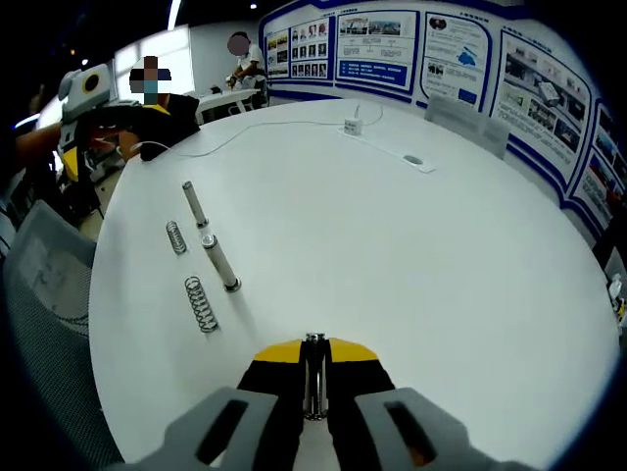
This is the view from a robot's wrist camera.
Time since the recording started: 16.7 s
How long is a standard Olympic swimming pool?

50 metres.

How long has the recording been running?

It has been running for 16.7 seconds.

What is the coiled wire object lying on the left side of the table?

It's a metal spring.

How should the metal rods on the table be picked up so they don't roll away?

Grip gently around the middle.

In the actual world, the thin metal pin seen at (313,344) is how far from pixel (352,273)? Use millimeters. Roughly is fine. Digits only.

84

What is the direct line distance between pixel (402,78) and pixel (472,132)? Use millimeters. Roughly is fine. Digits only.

1535

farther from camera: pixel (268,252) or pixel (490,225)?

pixel (490,225)

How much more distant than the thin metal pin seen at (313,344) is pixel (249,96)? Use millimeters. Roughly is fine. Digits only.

1730

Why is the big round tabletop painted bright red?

The tabletop isn't red; it's white.

